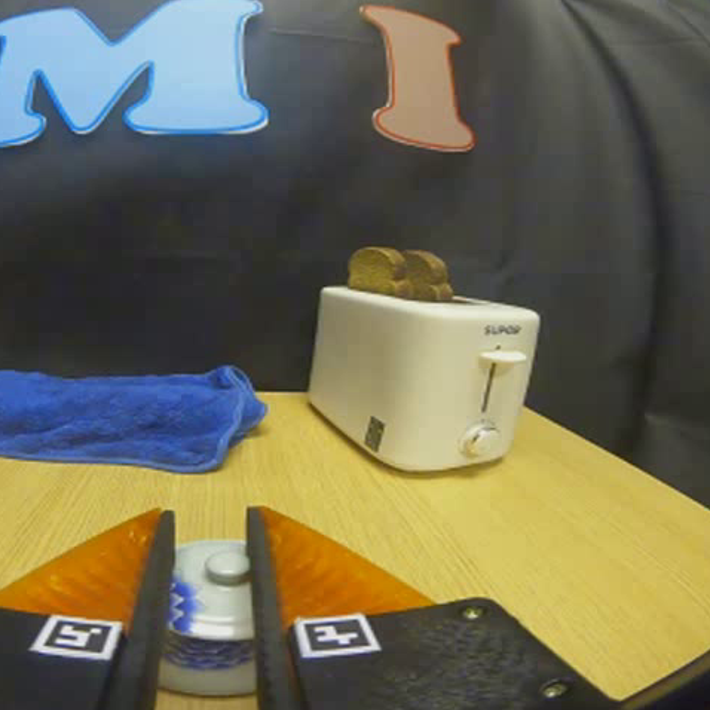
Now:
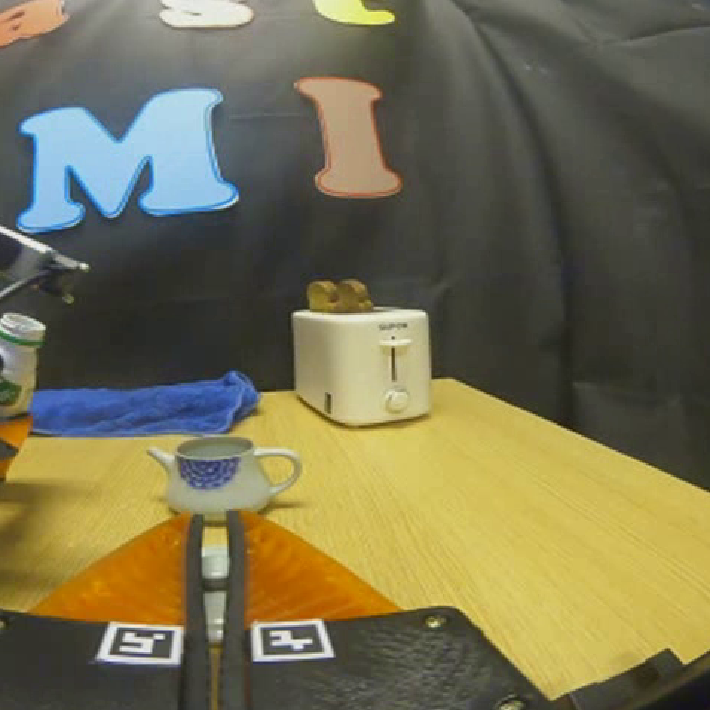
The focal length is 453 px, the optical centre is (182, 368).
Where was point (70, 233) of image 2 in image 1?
[21, 153]
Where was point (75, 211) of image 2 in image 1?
[33, 124]
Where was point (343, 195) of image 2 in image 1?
[404, 141]
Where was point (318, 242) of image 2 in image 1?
[363, 197]
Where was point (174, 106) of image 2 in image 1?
[197, 11]
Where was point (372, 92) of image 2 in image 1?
[449, 35]
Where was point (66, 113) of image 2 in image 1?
[53, 14]
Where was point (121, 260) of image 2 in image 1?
[87, 193]
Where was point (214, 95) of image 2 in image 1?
[253, 5]
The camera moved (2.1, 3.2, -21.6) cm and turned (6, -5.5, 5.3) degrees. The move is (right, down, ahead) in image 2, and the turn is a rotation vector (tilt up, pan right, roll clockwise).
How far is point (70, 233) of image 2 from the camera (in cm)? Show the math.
Match in image 1: (21, 153)
Lens distortion: too large to triangulate
Depth by eye ≈ 69.4 cm
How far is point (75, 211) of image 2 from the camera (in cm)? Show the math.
Match in image 1: (33, 124)
Lens distortion: too large to triangulate
Depth by eye ≈ 68.5 cm
